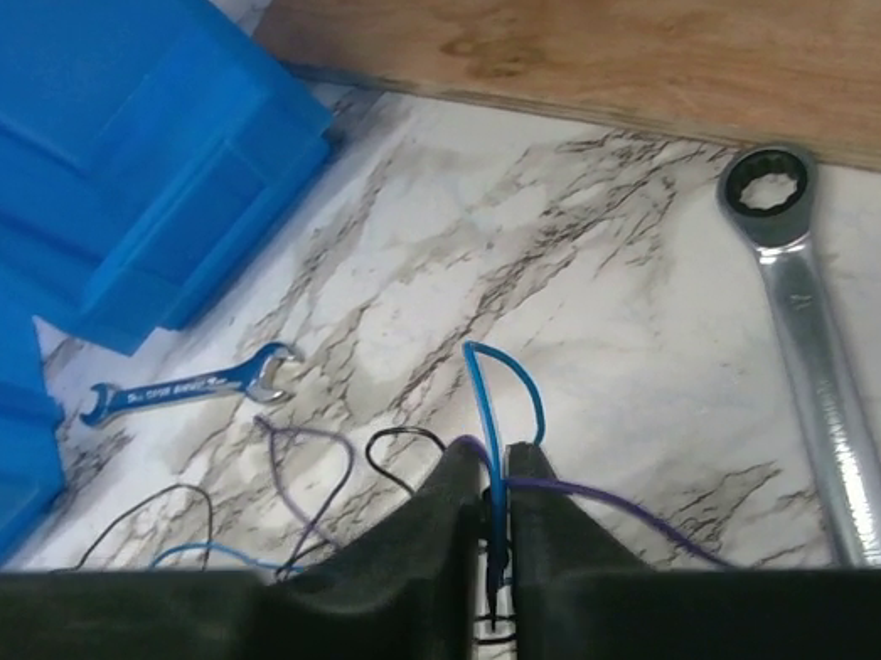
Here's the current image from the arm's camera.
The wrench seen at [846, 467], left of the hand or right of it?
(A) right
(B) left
(A) right

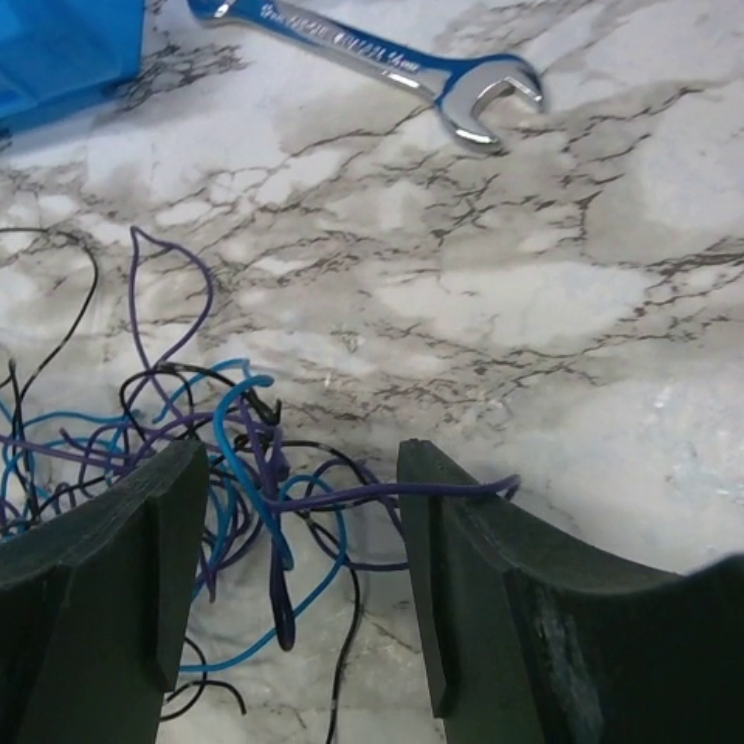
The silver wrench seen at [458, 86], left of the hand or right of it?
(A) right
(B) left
(A) right

